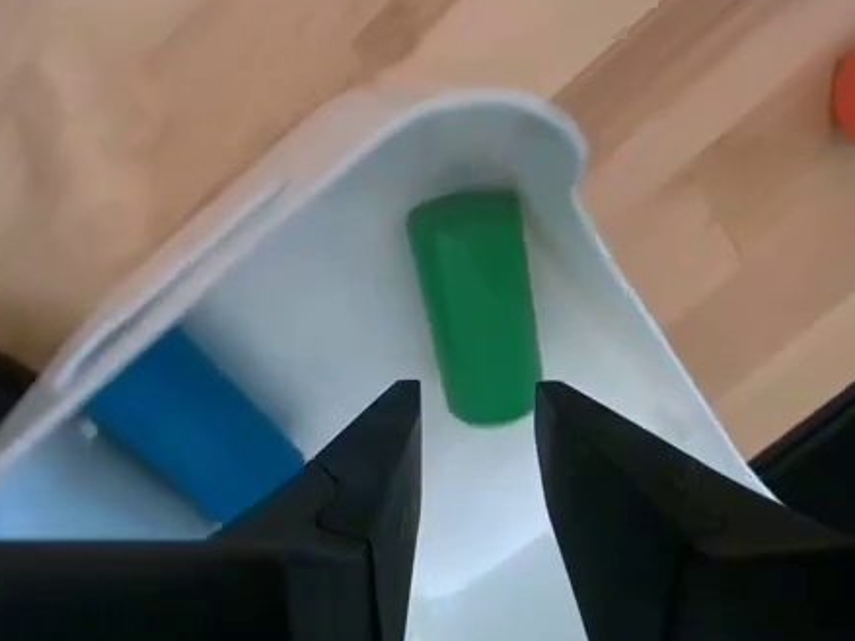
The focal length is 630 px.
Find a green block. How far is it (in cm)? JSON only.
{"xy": [472, 326], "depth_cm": 16.9}
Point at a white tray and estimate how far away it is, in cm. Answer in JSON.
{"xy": [624, 357], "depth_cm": 22.3}
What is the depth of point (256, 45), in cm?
15.2
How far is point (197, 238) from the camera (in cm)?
16.3
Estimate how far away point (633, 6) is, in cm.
16.8
